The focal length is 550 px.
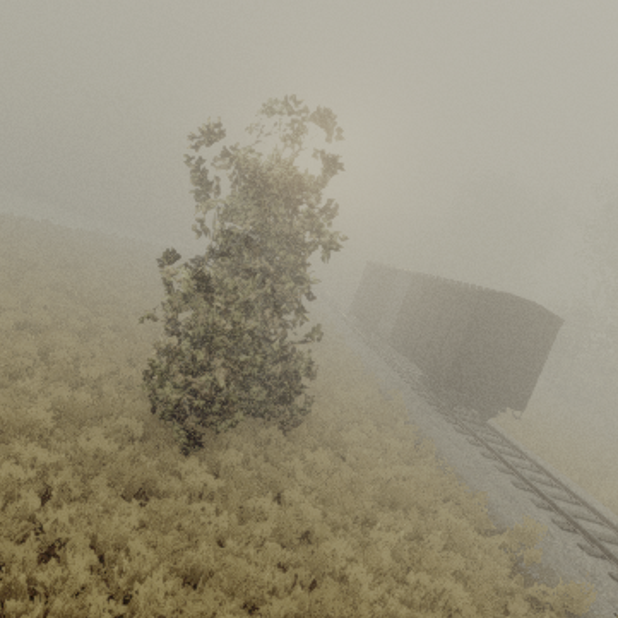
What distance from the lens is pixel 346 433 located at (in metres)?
14.6

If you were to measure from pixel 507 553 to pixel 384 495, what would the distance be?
108 inches

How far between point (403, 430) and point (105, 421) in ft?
30.6

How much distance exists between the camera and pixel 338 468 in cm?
1244

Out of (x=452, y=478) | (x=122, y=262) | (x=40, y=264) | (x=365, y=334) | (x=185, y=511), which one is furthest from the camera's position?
(x=365, y=334)

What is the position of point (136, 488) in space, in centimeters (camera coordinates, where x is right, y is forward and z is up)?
(-282, 878, -296)

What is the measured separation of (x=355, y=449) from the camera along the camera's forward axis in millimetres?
14105

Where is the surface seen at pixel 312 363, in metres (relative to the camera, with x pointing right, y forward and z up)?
(0.10, 14.04, -1.46)

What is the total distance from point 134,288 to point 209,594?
2027cm

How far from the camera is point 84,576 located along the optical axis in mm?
5809

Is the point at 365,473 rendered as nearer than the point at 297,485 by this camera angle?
No

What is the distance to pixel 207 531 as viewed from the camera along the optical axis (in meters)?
8.66

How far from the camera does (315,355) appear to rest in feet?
79.5

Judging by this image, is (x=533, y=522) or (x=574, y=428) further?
(x=574, y=428)

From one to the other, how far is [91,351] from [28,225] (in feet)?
81.9

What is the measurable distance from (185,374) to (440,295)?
1457 cm

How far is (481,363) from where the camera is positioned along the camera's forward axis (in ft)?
64.3

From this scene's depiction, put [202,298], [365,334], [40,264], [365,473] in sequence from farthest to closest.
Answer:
[365,334], [40,264], [365,473], [202,298]

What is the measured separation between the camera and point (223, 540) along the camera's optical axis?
8.33 metres

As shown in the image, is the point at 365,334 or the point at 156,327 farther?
the point at 365,334
